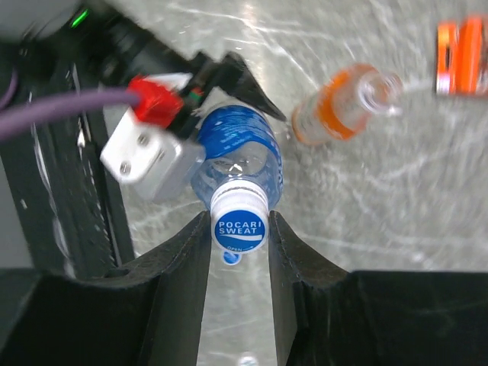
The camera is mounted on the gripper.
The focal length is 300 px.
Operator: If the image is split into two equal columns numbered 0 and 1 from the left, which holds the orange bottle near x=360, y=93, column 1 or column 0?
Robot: column 1
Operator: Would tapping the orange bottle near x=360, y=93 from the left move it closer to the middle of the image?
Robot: no
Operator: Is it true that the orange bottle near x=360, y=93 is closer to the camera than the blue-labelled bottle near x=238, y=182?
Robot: no
